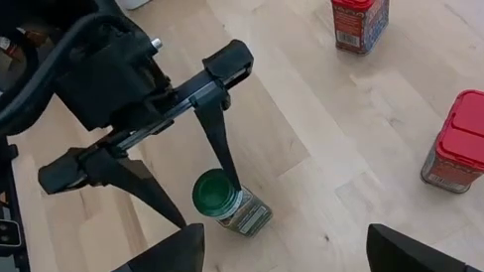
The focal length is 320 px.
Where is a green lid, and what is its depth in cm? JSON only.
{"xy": [215, 194], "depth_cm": 28.2}
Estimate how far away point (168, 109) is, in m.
0.249
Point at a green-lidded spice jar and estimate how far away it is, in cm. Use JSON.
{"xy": [235, 207], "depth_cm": 28.3}
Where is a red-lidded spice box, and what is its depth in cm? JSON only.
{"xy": [473, 139], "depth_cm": 25.7}
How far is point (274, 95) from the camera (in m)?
0.421
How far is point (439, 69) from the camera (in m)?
0.364
